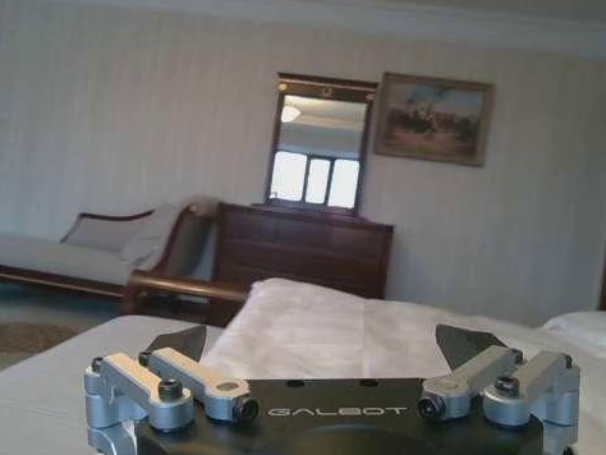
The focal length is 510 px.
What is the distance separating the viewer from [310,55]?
3686mm

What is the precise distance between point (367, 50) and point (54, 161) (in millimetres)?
2510

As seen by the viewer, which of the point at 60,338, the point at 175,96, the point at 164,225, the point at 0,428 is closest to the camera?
the point at 0,428

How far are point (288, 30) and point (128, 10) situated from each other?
1228mm

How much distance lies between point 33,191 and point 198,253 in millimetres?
1442

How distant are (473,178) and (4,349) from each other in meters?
3.090

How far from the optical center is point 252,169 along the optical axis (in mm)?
3734

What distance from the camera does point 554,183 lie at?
360.0 cm

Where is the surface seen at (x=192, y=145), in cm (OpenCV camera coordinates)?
(-82.8, -61.9, 375.6)

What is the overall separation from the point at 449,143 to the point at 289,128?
1159mm

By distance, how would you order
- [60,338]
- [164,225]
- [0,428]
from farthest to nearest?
1. [164,225]
2. [60,338]
3. [0,428]

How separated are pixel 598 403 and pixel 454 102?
3.047 m

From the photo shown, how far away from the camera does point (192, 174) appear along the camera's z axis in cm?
376.3

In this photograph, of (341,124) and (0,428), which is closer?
(0,428)

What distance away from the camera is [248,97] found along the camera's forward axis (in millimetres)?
3721

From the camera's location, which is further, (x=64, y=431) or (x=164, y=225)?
(x=164, y=225)

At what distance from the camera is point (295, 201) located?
145.82 inches

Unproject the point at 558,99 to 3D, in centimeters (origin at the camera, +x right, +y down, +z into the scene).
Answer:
(181.4, -91.6, 358.4)

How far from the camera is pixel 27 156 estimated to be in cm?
383.0

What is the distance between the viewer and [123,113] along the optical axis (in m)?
3.779

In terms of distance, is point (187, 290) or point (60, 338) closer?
point (187, 290)

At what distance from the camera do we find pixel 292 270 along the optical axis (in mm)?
3284

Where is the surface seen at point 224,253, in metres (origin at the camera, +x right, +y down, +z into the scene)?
(-0.516, 0.171, 3.313)
